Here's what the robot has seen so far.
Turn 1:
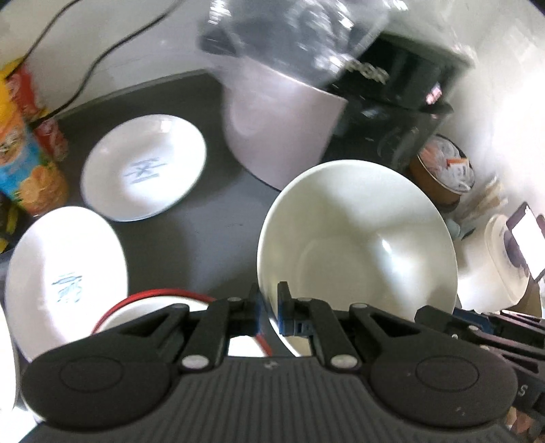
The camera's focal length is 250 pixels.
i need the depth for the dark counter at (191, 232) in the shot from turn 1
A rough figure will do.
I'd say 308 mm.
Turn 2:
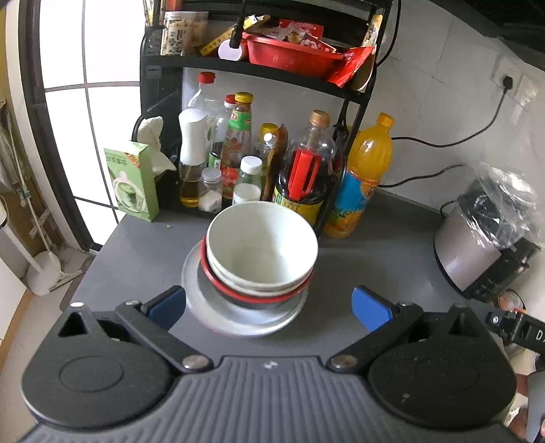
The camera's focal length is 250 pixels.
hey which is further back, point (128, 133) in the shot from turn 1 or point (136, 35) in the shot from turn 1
Point (128, 133) in the shot from turn 1 is further away.
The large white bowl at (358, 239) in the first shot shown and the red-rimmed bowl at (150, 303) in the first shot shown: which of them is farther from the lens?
The large white bowl.
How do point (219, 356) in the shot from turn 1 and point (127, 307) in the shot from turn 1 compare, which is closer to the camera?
Point (219, 356) in the shot from turn 1 is closer to the camera.
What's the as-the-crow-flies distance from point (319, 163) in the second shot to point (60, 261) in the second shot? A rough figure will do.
roughly 1649 mm
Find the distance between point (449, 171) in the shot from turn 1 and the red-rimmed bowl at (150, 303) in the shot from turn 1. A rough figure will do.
Approximately 809 mm.
